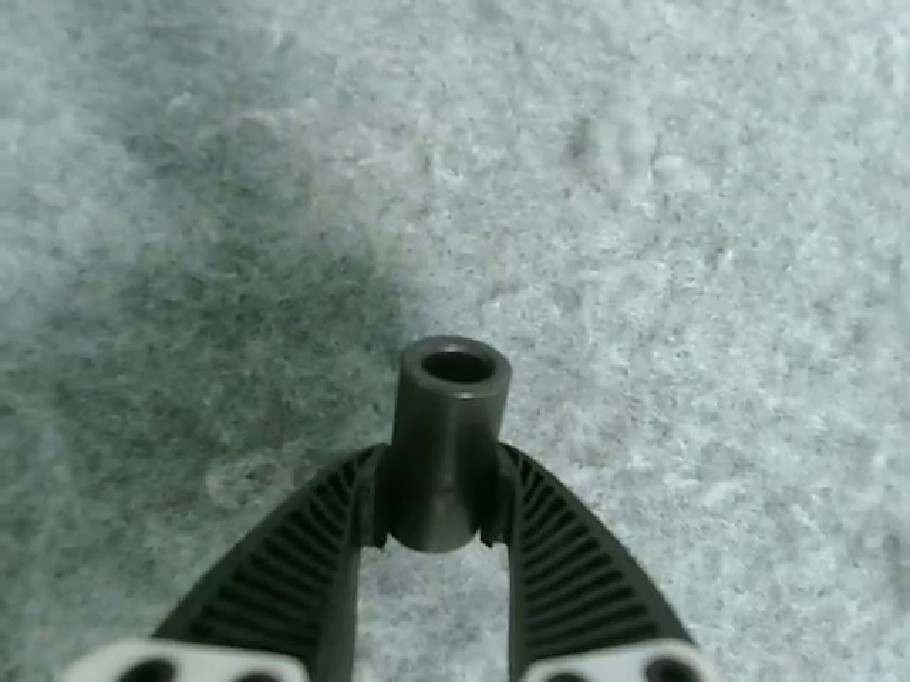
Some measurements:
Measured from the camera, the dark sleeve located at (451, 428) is 0.108 m away.
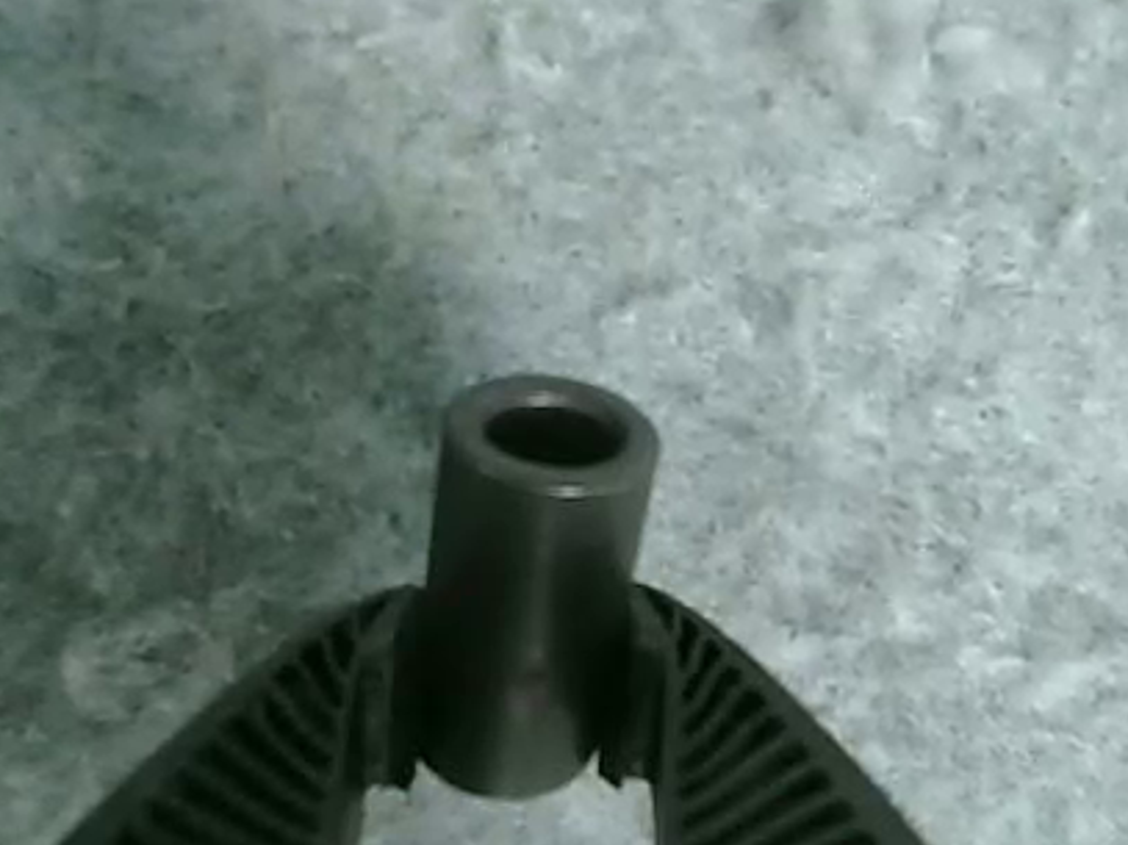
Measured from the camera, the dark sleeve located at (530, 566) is 0.108 m away.
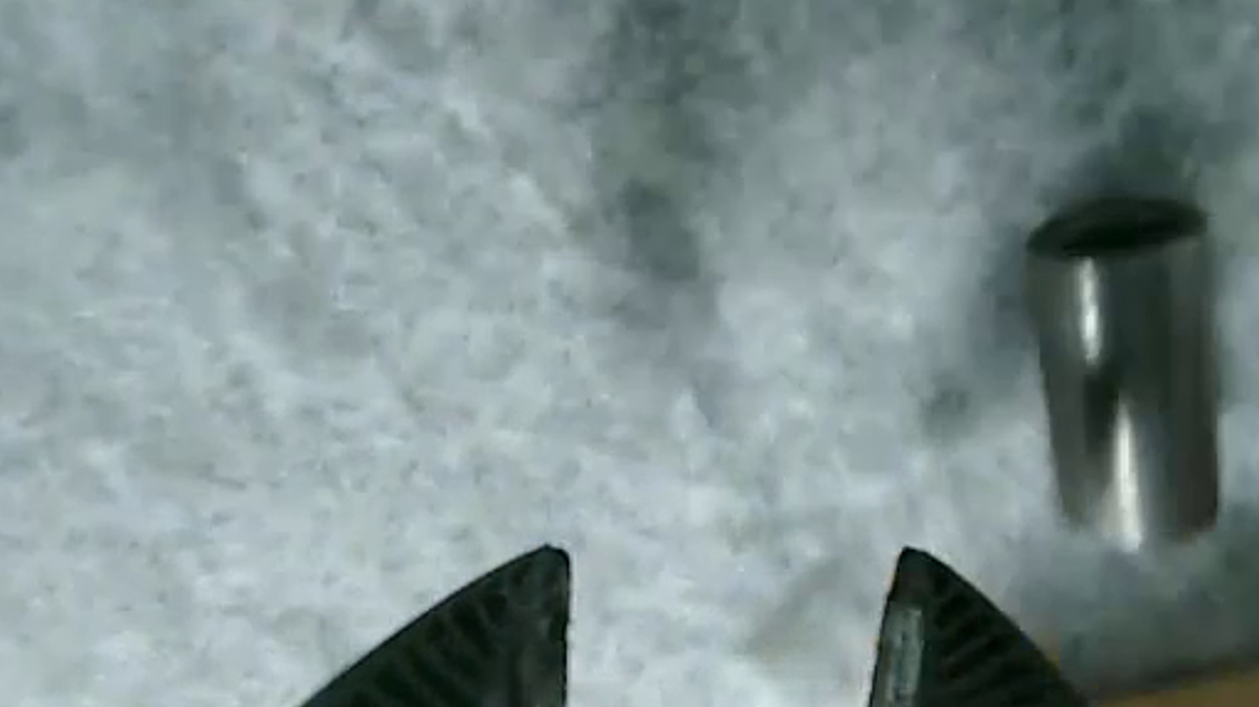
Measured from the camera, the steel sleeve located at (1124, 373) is 0.120 m away.
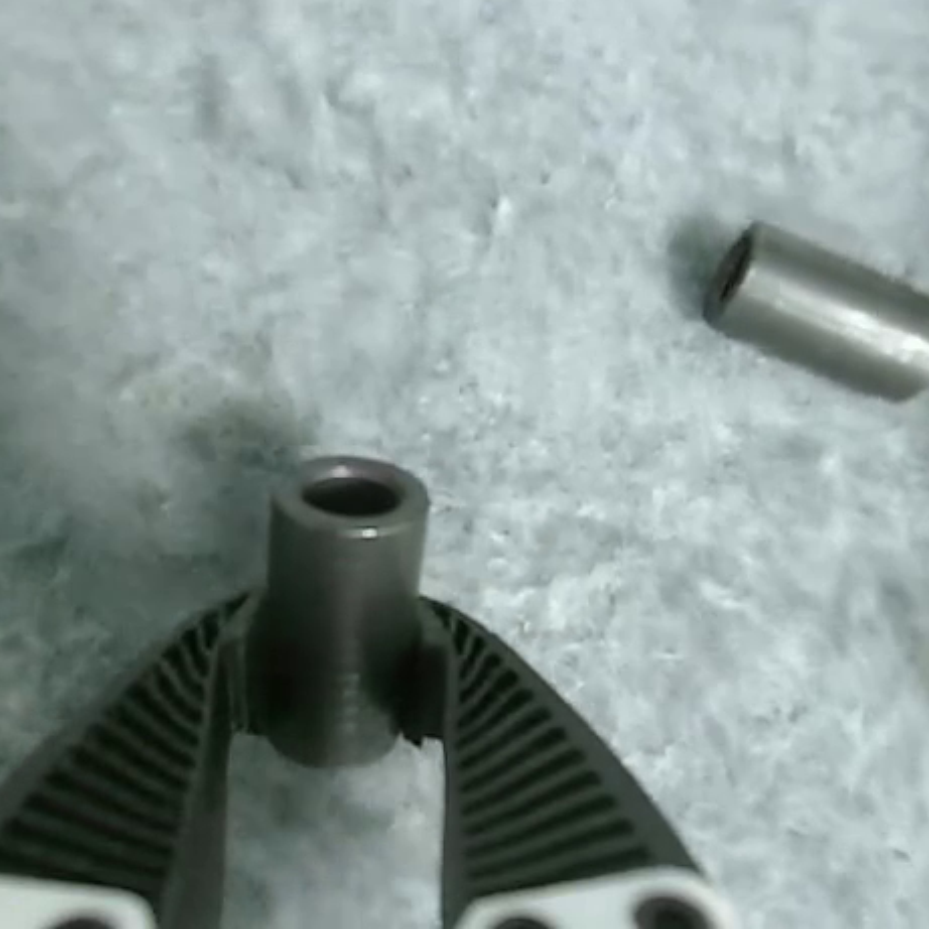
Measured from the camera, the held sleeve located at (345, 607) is 0.098 m away.
